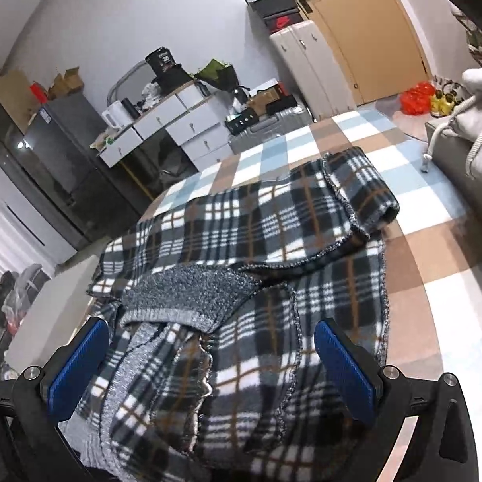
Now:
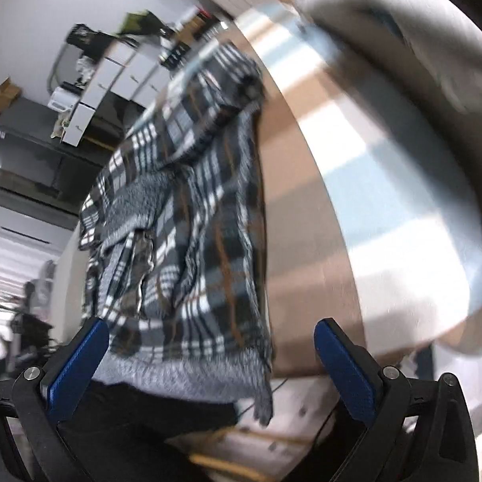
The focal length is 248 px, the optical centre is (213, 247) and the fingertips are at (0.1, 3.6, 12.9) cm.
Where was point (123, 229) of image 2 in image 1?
[166, 314]
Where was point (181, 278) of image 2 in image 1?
[263, 430]
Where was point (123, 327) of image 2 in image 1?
[143, 439]
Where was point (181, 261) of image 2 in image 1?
[264, 408]
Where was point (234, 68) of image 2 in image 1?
[379, 192]
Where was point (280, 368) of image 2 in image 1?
out of view
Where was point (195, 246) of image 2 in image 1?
[290, 398]
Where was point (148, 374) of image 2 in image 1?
out of view
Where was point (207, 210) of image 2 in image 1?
[309, 354]
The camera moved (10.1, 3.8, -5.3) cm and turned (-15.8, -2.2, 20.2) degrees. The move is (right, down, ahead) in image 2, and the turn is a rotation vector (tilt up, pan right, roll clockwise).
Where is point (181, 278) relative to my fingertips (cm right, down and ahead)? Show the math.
In image 1: (263, 430)
Lens distortion: too large to triangulate
Estimated depth ≈ 21.2 cm
Right of the camera = (x - centre x) × depth / focal length = (181 - 213) × 21.2 / 248 = -2.7 cm
Down from the camera = (y - centre y) × depth / focal length = (278 - 247) × 21.2 / 248 = 2.6 cm
From the fingertips = (right, down, depth) - fingertips = (-2.7, 2.6, 21.2) - (0.1, 3.6, 12.9) = (-2.8, -1.0, 8.3) cm
Between the fingers? no
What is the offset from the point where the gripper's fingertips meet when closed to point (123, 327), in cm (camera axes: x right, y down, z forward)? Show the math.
In image 1: (143, 439)
Lens distortion: too large to triangulate
Estimated depth ≈ 25.9 cm
Right of the camera ≈ -10.2 cm
Down from the camera ≈ 9.1 cm
From the fingertips = (right, down, depth) - fingertips = (-10.2, 9.1, 25.9) - (0.1, 3.6, 12.9) = (-10.3, 5.5, 13.0) cm
Between the fingers? no
